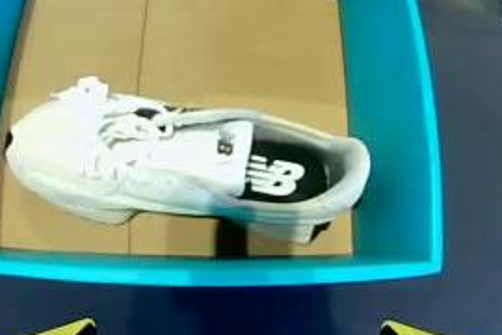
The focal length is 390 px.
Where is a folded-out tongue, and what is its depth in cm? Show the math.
Pixel: (211, 155)
Opposite edges: (154, 145), (248, 160)
Apparent size = √((248 - 154)² + (160 - 145)²) = 95 px
True size ≈ 6.5 cm
Distance = focal length · true size / apparent size = 390 · 6.5 / 95 = 26.7 cm
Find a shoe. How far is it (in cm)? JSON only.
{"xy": [105, 155], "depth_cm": 26.4}
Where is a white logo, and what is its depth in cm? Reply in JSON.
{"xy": [277, 175], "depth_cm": 32.1}
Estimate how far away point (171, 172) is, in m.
0.258
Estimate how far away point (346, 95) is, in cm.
38.5
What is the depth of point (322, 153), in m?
0.296
